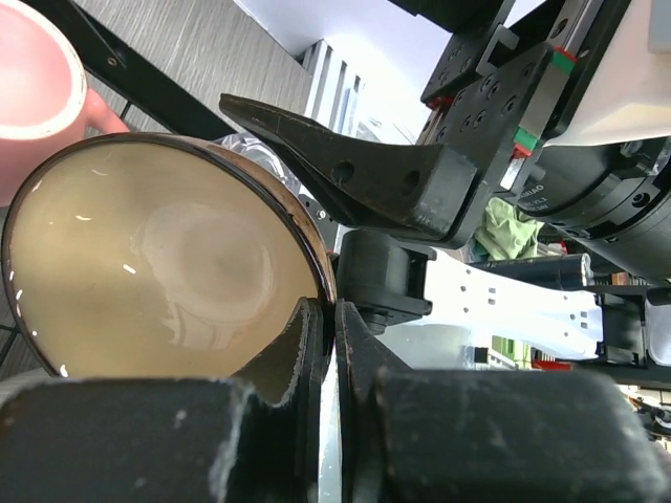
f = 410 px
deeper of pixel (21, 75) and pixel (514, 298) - pixel (514, 298)
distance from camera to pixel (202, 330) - 19.5 centimetres
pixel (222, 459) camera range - 3.0 centimetres
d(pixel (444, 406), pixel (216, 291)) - 17.2 centimetres
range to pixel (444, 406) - 3.2 centimetres
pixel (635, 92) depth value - 9.1 centimetres
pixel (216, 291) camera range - 19.2 centimetres
